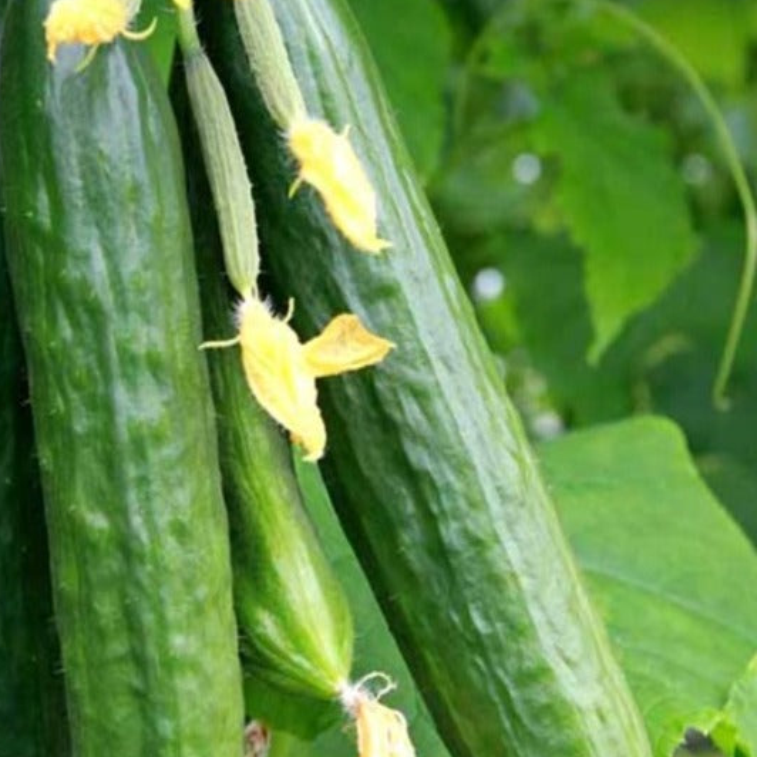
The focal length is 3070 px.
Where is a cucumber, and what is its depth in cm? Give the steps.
Position in the image: (263, 491)
Edge pixels: (178, 59), (315, 724)
Apparent size = sqrt((315 - 178)^2 + (724 - 59)^2) = 679 px
Real size ≈ 18.1 cm
Depth = focal length * real size / apparent size = 3070 * 18.1 / 679 = 81.8 cm
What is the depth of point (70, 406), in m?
0.793
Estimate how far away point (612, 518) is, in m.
1.045
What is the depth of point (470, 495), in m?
0.813
